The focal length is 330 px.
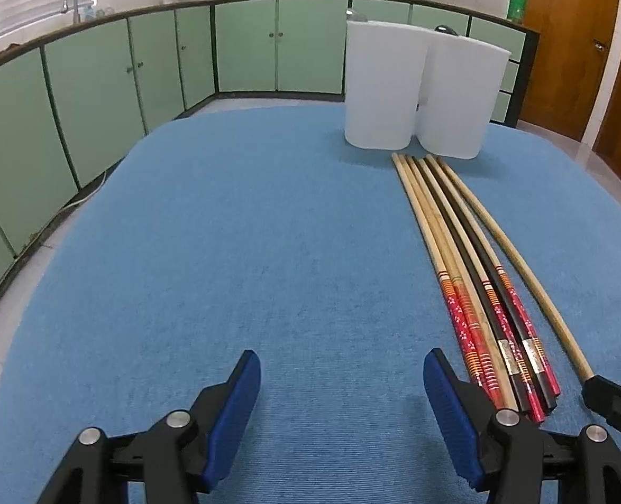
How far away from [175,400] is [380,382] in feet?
0.294

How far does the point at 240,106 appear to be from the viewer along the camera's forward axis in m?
1.942

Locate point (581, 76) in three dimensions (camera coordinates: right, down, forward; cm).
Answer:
(213.3, -150.0, 163.8)

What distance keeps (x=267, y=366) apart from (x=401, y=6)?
6.771 feet

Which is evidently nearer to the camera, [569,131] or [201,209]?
[201,209]

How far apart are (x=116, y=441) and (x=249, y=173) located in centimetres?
22.2

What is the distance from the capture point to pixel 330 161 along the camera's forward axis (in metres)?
0.271

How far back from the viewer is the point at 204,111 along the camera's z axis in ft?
6.231

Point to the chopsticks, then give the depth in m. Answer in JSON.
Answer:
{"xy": [474, 291], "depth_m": 0.158}

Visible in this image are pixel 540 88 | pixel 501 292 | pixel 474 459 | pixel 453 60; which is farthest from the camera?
pixel 540 88

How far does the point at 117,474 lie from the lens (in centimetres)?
5.8

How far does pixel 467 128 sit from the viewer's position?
0.263 metres

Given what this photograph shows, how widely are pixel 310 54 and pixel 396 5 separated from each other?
63.9 centimetres

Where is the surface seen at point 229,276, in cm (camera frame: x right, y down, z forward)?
(-4.5, 1.3, 17.5)

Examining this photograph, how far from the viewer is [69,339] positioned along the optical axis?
0.140 meters

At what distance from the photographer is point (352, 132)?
11.23 inches

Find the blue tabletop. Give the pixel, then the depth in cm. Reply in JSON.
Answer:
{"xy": [236, 254], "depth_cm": 18.6}

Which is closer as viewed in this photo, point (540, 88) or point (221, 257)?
point (221, 257)

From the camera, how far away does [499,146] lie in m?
0.326
